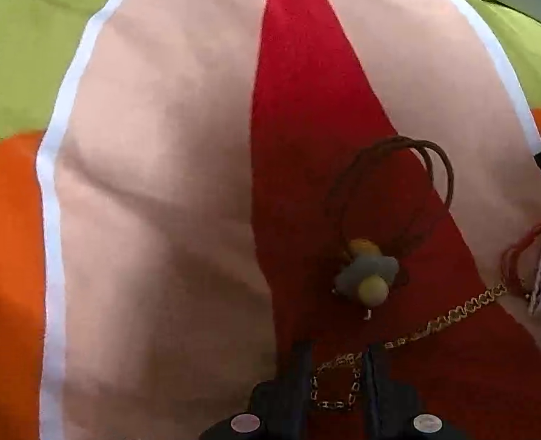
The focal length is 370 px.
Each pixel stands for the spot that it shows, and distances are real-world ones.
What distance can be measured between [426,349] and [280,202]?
81 millimetres

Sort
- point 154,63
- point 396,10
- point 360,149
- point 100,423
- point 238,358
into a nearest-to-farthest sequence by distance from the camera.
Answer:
point 100,423 < point 238,358 < point 154,63 < point 360,149 < point 396,10

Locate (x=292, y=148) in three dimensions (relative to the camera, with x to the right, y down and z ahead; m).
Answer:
(0.009, -0.030, 0.153)

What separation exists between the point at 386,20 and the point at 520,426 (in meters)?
0.214

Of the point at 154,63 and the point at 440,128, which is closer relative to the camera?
the point at 154,63

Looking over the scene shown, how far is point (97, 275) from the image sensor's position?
0.113m

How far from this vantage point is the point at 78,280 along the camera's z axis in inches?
4.38

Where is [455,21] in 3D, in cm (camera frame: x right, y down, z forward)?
(11.0, -13.0, 19.0)

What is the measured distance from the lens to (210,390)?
0.340ft

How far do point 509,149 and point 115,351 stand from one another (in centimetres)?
22.9

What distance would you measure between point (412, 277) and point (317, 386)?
0.065 meters

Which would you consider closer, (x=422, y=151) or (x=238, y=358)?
(x=238, y=358)

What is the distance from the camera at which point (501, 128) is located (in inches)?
7.59

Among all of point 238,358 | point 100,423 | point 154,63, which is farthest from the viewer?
point 154,63

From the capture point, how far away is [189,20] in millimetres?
149

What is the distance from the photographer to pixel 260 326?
0.394 feet

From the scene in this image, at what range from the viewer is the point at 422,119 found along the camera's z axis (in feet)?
0.598

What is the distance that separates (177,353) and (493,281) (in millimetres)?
146

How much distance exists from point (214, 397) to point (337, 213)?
8.7 centimetres

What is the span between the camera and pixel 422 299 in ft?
0.468

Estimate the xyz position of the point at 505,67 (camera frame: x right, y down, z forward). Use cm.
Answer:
(14.8, -10.6, 19.4)

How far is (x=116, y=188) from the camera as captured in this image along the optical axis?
0.405 feet
